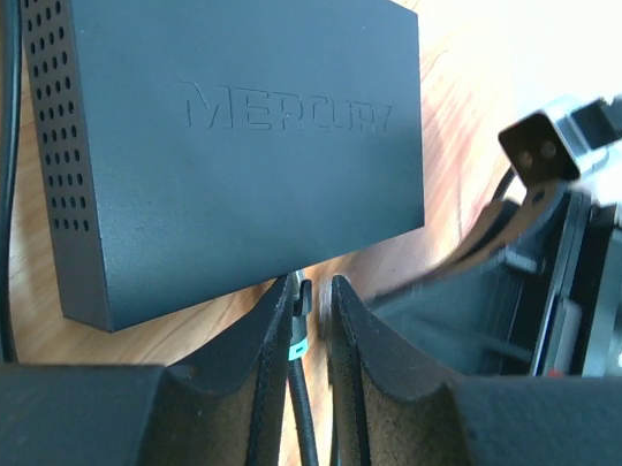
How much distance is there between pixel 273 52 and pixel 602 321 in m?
0.161

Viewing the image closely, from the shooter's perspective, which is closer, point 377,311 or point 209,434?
point 209,434

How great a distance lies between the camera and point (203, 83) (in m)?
0.111

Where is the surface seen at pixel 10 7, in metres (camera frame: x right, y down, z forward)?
(-0.062, -0.047, 0.091)

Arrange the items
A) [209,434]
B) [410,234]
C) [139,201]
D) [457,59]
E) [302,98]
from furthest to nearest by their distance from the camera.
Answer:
[457,59] → [410,234] → [302,98] → [139,201] → [209,434]

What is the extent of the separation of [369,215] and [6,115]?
122mm

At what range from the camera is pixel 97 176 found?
0.091m

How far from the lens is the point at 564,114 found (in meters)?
0.217

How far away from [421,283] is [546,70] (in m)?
0.367

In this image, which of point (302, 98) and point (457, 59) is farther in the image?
point (457, 59)

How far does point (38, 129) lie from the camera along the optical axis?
101mm

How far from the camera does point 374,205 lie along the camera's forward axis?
17.9 centimetres

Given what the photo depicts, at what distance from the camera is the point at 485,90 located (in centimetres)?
35.8

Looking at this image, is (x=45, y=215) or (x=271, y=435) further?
(x=45, y=215)

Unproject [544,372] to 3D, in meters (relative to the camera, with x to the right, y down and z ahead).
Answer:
(0.090, 0.054, 0.173)

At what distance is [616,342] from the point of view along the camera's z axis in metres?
0.188

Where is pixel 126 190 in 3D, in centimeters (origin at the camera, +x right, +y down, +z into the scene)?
(-4.0, -0.9, 9.7)

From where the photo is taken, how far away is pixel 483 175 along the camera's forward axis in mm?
360

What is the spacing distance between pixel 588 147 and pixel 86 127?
22.1 centimetres

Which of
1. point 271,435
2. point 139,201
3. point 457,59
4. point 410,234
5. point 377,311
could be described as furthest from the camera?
point 457,59

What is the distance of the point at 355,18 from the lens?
0.159m

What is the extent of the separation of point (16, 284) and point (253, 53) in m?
0.083
